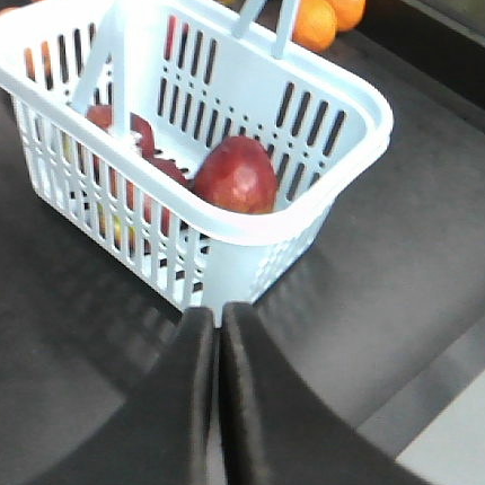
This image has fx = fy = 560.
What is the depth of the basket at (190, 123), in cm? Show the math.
Real size ≈ 25.0 cm
Edges: (48, 203), (315, 54)
Size in pixels = √((315 − 48)² + (203 − 54)²) = 306 px
Distance from the camera = focal length × real size / size in pixels = 560 × 25.0 / 306 = 45.8 cm
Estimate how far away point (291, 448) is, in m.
0.067
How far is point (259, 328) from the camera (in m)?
0.103
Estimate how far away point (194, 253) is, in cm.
36.8
